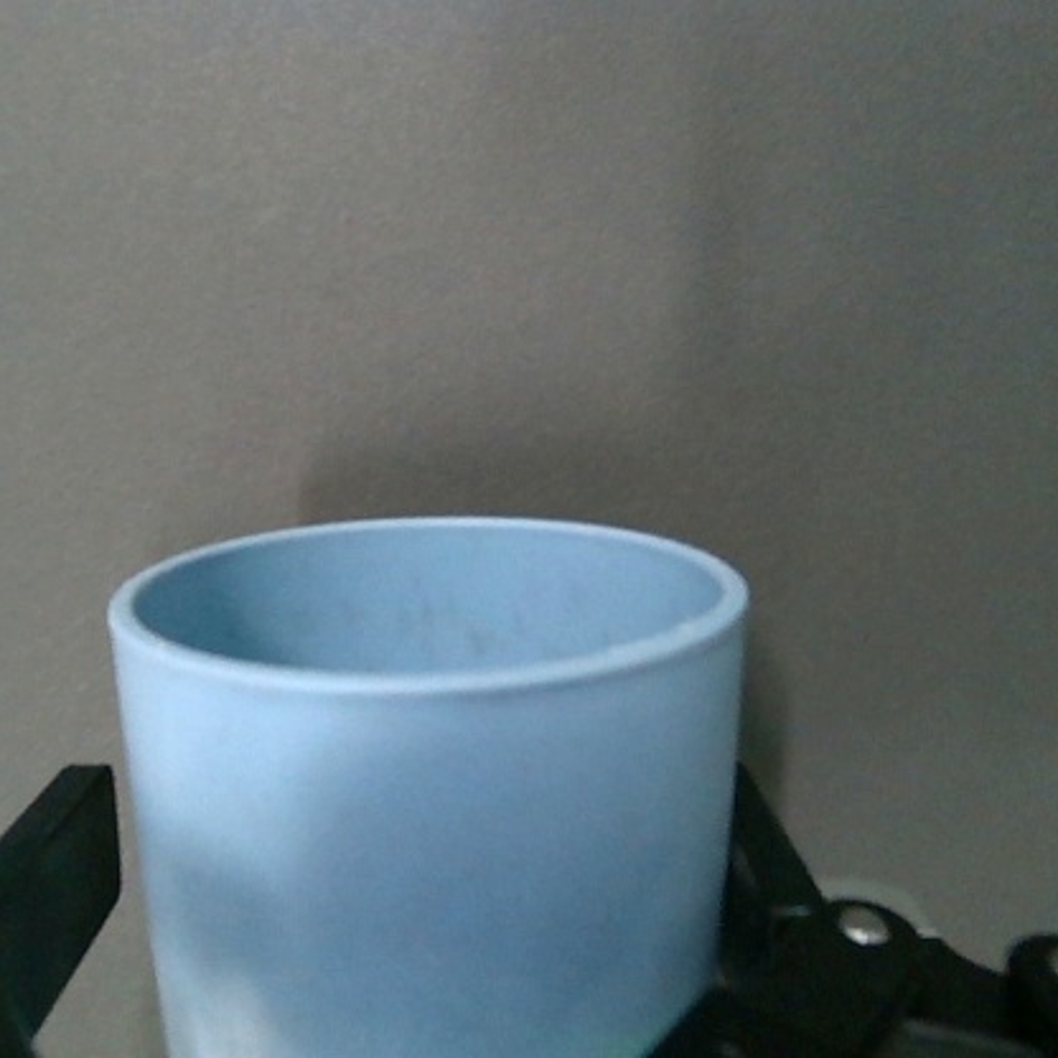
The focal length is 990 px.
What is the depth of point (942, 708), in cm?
15.9
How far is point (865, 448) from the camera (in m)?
0.160
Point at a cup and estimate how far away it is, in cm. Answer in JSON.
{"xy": [431, 746], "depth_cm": 9.7}
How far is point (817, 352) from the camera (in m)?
0.161
